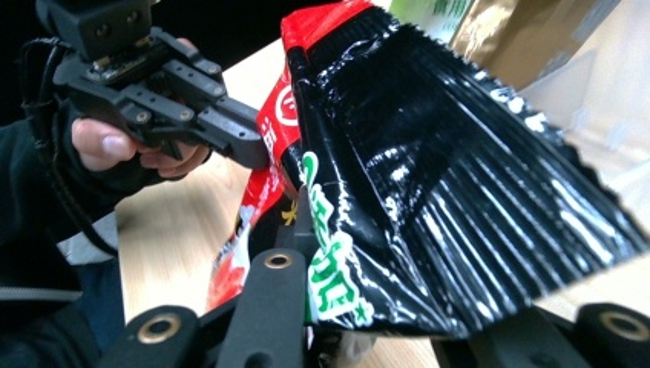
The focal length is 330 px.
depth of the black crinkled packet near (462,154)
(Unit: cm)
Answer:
6.6 cm.
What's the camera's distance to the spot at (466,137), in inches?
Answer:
2.6 in.
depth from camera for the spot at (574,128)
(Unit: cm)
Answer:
24.3 cm.
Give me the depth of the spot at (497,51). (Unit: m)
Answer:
0.175 m.
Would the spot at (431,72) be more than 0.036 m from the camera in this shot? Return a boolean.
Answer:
True
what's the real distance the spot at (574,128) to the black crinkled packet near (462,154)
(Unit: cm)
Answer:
23.8 cm.
